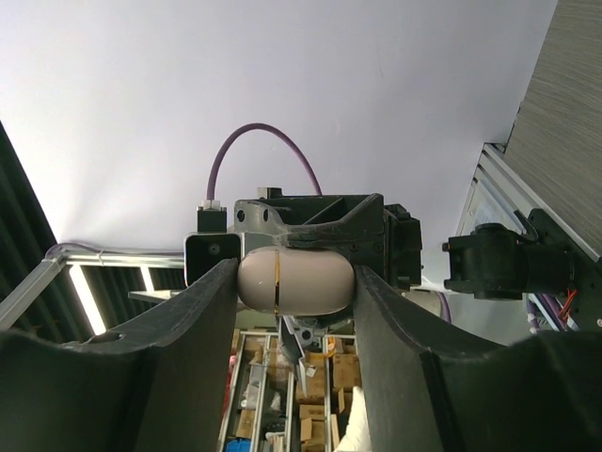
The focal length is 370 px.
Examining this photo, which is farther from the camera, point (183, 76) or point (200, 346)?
point (183, 76)

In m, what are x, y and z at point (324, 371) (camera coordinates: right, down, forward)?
(0.159, 1.033, 2.601)

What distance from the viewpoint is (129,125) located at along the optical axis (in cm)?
68.8

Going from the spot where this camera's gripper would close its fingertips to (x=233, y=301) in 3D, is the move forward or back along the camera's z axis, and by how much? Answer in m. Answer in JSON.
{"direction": "back", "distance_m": 0.020}

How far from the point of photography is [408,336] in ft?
0.24

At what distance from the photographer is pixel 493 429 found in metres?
0.05

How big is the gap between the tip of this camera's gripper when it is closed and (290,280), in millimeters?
18

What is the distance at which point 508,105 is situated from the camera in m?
0.64

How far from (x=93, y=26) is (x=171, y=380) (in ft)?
2.32

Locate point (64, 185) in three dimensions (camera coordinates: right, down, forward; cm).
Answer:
(-50.0, -8.5, 76.7)

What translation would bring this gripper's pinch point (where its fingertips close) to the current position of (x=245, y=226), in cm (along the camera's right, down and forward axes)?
(-3.4, -1.7, 9.2)

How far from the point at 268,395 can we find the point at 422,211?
2265 mm

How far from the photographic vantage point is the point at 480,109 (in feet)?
2.13

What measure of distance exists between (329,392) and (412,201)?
206.8 cm

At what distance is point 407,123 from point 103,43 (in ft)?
1.77

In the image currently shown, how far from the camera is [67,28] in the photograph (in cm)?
59.6

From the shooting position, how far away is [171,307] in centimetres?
9.2

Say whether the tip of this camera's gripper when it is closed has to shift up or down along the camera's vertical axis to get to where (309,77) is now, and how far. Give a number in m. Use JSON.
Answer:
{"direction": "up", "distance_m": 0.271}

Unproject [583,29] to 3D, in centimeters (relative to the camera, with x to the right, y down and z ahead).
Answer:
(34.8, -24.2, 45.3)

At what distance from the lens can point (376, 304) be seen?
9.8cm

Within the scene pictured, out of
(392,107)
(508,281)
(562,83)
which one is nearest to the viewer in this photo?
(508,281)

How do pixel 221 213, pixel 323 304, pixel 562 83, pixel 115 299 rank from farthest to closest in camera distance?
pixel 115 299 → pixel 562 83 → pixel 221 213 → pixel 323 304

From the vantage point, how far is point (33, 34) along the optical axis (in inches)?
23.74

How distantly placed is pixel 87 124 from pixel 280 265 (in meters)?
0.71

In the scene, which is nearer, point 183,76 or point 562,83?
point 562,83

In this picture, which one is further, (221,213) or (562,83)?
(562,83)

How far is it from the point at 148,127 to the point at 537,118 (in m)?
0.66
